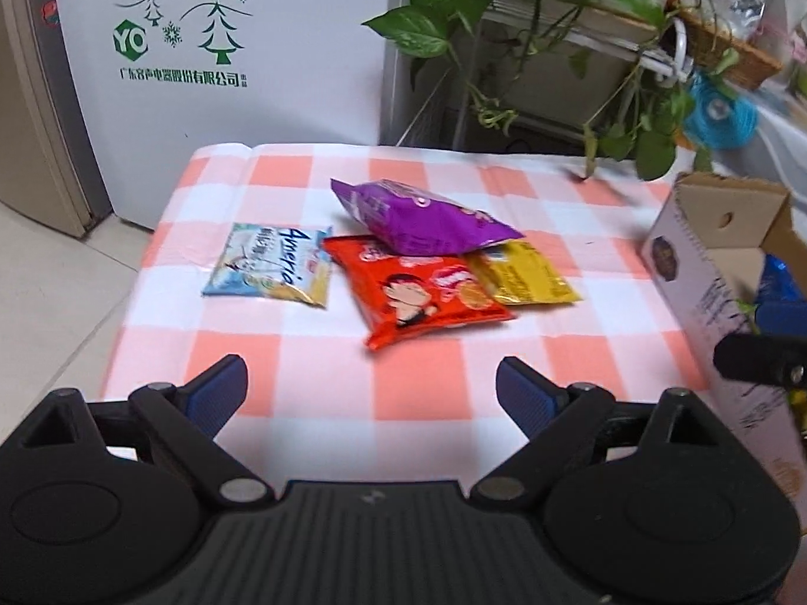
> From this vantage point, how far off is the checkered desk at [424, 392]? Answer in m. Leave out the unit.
0.238
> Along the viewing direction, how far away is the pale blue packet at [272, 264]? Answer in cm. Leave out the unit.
27.9
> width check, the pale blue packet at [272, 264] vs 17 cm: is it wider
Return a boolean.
False
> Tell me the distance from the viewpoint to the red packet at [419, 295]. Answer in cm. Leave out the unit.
25.1
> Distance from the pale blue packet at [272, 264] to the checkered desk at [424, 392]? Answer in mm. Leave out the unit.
125
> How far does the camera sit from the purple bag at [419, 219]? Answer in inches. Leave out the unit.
10.3
